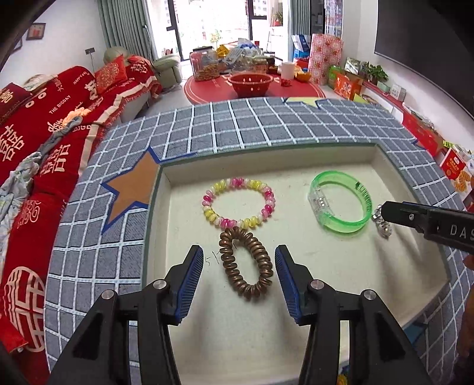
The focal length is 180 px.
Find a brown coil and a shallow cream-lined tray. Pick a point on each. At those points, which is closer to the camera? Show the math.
Brown coil: at (249, 241), depth ≈ 15.1 cm
Shallow cream-lined tray: at (229, 340), depth ≈ 11.3 cm
Depths: 11.3 < 15.1
Closer to the camera: shallow cream-lined tray
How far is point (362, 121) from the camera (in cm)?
29.9
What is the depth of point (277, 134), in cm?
26.6
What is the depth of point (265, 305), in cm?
12.8
